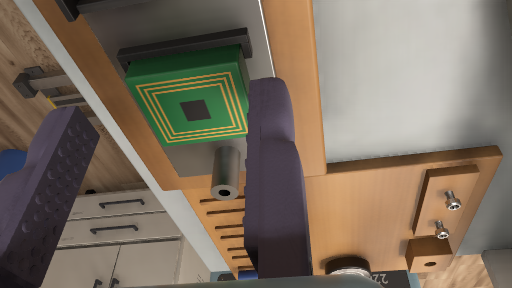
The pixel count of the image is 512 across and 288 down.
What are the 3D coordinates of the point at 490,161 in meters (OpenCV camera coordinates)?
(0.146, 0.011, 0.228)

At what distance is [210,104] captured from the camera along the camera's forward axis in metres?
0.131

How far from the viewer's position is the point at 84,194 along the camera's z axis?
6.058 feet

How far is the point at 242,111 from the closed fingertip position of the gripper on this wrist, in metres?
0.016

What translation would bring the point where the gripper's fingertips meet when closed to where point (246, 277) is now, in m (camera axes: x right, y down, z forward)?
(-0.008, 0.142, 0.230)

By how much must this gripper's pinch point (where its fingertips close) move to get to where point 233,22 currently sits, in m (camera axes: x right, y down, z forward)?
(-0.006, -0.026, 0.005)

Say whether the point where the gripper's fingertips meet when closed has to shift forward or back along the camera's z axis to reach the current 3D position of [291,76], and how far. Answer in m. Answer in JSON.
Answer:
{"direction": "forward", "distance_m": 0.025}

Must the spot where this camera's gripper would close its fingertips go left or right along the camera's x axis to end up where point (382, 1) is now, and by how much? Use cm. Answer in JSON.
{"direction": "right", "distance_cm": 5.7}

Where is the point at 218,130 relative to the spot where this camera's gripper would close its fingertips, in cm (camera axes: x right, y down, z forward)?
(-1.3, 0.9, 2.3)

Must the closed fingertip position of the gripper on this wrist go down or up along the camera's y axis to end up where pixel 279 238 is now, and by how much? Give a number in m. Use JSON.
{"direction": "down", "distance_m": 0.034}

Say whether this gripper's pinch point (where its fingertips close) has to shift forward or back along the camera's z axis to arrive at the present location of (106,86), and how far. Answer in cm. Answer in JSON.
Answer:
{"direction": "forward", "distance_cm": 3.0}

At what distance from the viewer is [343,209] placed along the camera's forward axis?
0.896 ft

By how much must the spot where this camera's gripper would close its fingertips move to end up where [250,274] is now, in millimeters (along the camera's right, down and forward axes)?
(-4, 139, 230)

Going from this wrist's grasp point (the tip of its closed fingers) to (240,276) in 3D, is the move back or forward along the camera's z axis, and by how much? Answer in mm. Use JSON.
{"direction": "forward", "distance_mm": 231}

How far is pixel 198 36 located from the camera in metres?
0.125

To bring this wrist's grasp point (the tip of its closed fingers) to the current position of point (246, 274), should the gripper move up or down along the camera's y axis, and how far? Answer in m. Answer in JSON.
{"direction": "down", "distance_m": 0.139}

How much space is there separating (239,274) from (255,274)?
1.6cm

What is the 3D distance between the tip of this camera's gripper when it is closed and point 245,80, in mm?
13
